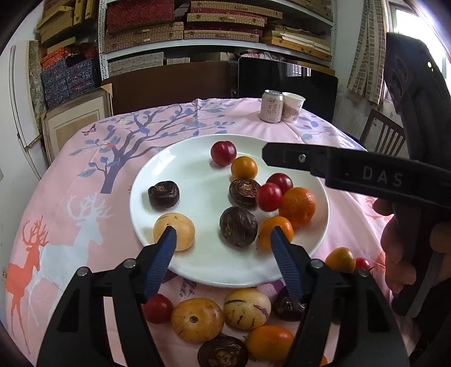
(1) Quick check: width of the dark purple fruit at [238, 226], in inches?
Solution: 1.6 in
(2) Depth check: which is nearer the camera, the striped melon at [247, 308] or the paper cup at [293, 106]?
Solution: the striped melon
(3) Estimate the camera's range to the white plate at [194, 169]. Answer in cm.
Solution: 27.2 cm
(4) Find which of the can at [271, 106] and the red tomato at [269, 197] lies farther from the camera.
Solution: the can
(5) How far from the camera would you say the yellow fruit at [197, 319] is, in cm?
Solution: 10.5 cm
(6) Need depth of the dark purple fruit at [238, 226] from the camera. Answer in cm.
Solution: 17.1 cm
